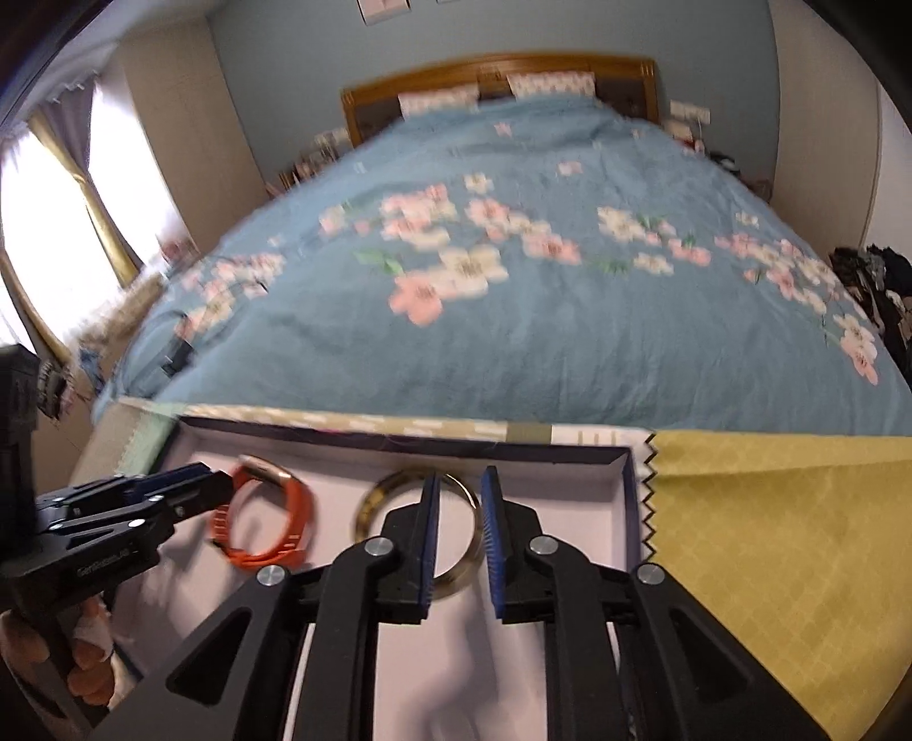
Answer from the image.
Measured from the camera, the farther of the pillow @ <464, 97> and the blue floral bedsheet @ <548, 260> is the pillow.
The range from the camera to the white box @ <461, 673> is 11.1 centimeters.
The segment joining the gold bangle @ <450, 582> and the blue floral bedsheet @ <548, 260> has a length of 39.9 centimeters.
